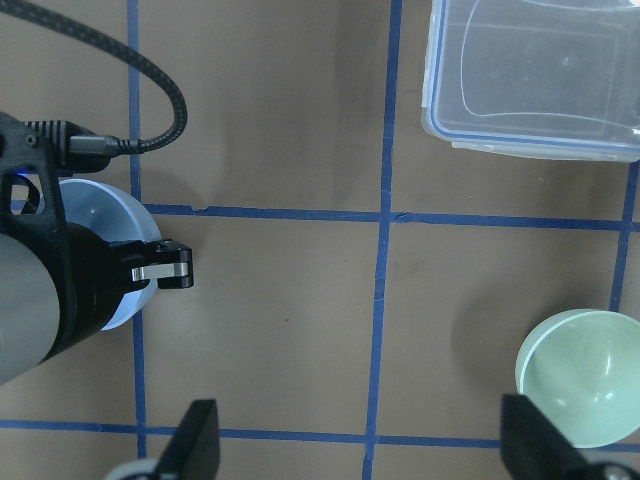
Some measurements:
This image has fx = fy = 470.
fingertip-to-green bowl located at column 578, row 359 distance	16.1 inches
